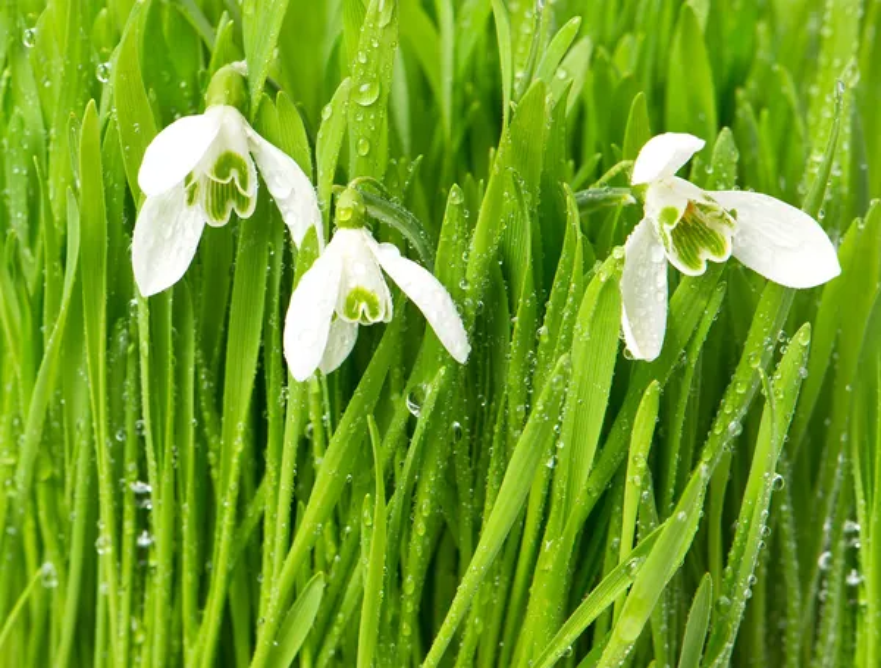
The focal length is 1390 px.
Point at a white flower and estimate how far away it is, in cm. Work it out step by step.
Location: (707, 238)
Edges: (624, 250), (818, 226)
Apparent size = √((818 - 624)² + (250 - 226)²) = 195 px
Physical size ≈ 2.9 cm
Depth = focal length × physical size / apparent size = 1390 × 2.9 / 195 = 20.7 cm
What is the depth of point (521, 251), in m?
0.216
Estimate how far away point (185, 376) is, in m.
0.229
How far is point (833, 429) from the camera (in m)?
0.253
